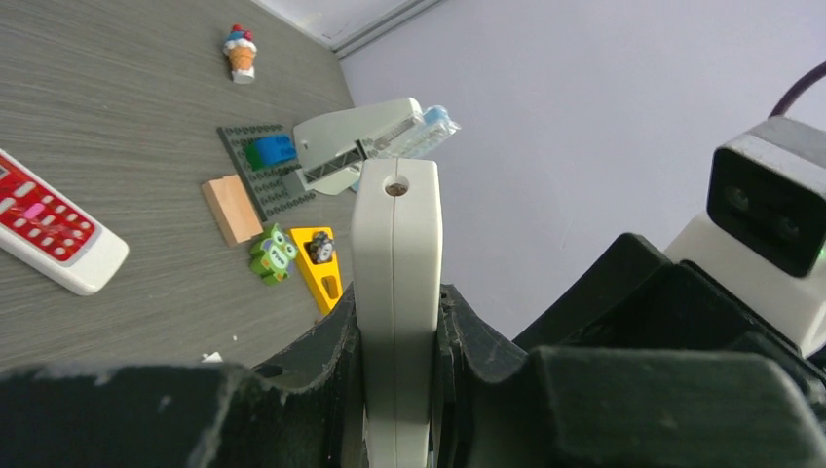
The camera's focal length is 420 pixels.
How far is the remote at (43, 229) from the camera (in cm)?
30.1
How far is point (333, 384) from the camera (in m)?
0.066
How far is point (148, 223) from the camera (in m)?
0.391
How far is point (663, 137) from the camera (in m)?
0.775
